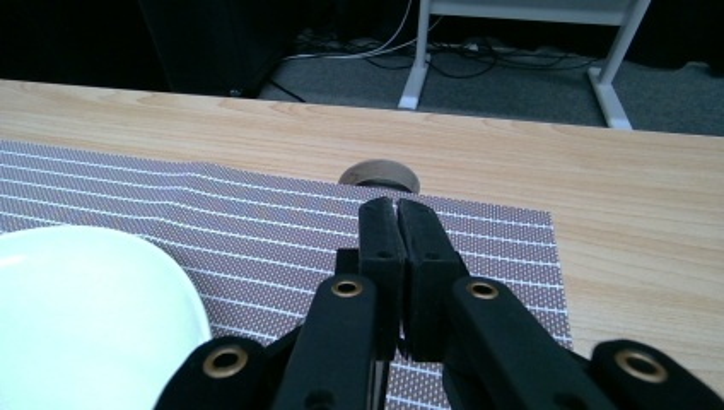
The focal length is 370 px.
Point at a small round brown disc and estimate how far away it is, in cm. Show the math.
Pixel: (379, 175)
Endpoints: (347, 169), (416, 178)
Apparent span = √((416 − 347)² + (178 − 169)²) = 70 px
Real span ≈ 4.5 cm
Distance from the camera = focal length × real span ÷ apparent span = 370 × 4.5 ÷ 70 = 23.8 cm
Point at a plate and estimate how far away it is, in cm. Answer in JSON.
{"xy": [77, 308], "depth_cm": 17.4}
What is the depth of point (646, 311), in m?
0.17
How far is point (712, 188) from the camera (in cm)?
21.8
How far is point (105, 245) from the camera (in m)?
0.18
